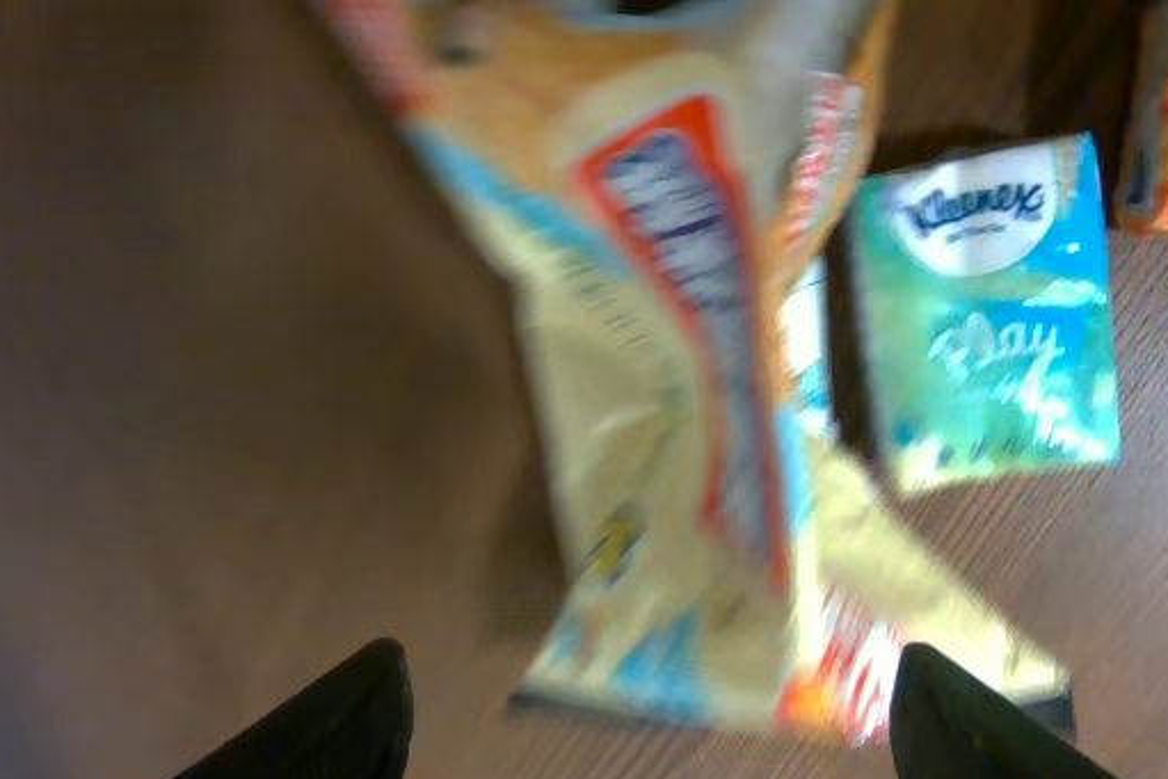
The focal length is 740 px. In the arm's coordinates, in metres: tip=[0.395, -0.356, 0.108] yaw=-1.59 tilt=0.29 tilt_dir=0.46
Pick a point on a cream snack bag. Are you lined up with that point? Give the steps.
Cream snack bag: pixel (657, 135)
Going straight down, the gripper lands at: (705, 462)
Error right in the picture ~ -0.006 m
Error up in the picture ~ 0.077 m
Picture right, in the arm's axes = (cos(yaw), sin(yaw)) = (cos(-1.59), sin(-1.59)) = (-0.019, -1.000)
Picture up, in the arm's axes = (-sin(yaw), cos(yaw)) = (1.000, -0.019)
Move = error right * picture right + error up * picture up = -0.006 * (-0.019, -1.000) + 0.077 * (1.000, -0.019) = (0.077, 0.005) m
Target = tip + move = (0.395, -0.356) + (0.077, 0.005) = (0.472, -0.351) m
Distance to move = sqrt(0.077**2 + 0.005**2) = 0.077 m
Lined up (within 0.02 m)? 0.077 >= 0.02, so no
